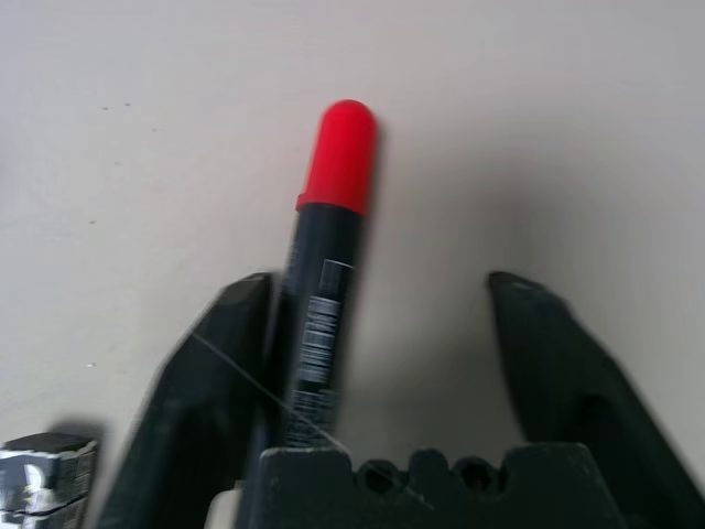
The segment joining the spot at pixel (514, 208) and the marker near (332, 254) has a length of 0.06 metres.
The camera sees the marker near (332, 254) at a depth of 0.12 metres.
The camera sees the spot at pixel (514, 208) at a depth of 0.13 metres.
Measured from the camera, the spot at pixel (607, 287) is 0.12 metres away.
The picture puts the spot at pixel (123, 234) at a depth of 0.13 metres.
